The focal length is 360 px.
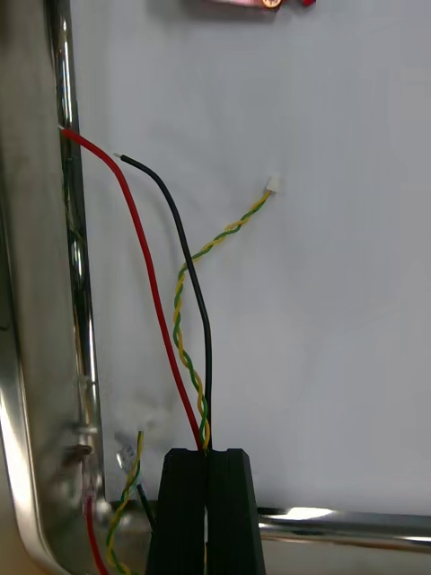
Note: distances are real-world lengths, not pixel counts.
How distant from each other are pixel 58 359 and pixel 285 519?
12.4 centimetres

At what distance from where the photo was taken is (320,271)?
0.131 m

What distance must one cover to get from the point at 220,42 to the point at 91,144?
54mm

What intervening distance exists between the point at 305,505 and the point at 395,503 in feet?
0.132

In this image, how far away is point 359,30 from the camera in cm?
10.9

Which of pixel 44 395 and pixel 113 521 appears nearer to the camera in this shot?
pixel 44 395

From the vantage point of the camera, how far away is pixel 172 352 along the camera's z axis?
0.143 meters

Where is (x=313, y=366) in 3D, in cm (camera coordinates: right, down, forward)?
(4.2, 3.2, 14.2)

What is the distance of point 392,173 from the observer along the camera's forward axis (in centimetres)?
12.0

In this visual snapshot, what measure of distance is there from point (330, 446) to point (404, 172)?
11.3 centimetres

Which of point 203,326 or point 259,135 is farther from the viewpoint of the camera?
point 203,326

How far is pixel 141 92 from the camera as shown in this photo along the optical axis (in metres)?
0.117

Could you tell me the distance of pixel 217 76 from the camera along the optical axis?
0.115 metres

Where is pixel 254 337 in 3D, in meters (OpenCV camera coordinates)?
(0.018, 0.020, 0.139)

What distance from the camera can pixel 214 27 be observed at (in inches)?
4.36

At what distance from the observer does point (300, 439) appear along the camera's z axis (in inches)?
5.96

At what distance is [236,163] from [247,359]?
7.5 centimetres

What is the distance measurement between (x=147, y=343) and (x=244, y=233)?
5.8 cm

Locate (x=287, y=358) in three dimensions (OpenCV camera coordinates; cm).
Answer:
(3.2, 2.9, 14.1)

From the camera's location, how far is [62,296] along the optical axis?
128 millimetres

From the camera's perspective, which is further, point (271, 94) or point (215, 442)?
point (215, 442)
